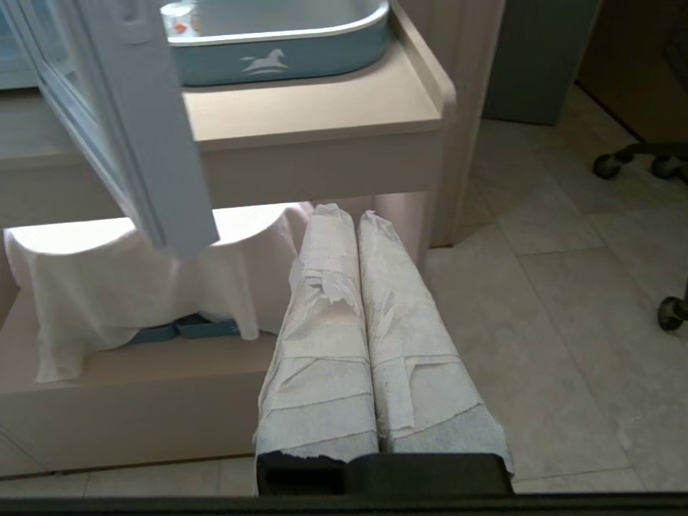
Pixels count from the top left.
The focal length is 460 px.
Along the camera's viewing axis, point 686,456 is 115 centimeters out.
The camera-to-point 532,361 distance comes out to 130 centimeters.
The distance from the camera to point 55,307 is 78 centimeters.
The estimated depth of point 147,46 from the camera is 24 centimeters.
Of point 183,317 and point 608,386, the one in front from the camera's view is point 183,317.
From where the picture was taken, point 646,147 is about 172 centimeters away.
